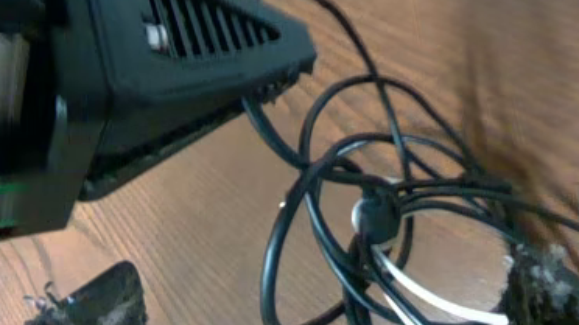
**Question:** does pixel (164,192) sit closer to the lens than pixel (92,112) does
Answer yes or no.
**Answer:** no

**Question:** does pixel (252,17) sit closer to the lens than pixel (428,310) does
Answer yes or no.
**Answer:** yes

**Question:** does pixel (238,296) sit closer to the lens than pixel (478,89) does
Answer yes or no.
**Answer:** no

**Question:** what depth is pixel (322,81) at
In cm, please. Digits only.
**Answer:** 37.4

**Question:** Straight-line distance, pixel (164,192) to pixel (238,296)? In cm, please. Digits only.
**Answer:** 12.0

**Question:** If you stretched a string from pixel (322,81) straight to pixel (252,17), how long would it be? In cm, please. Digits only.
**Answer:** 23.0

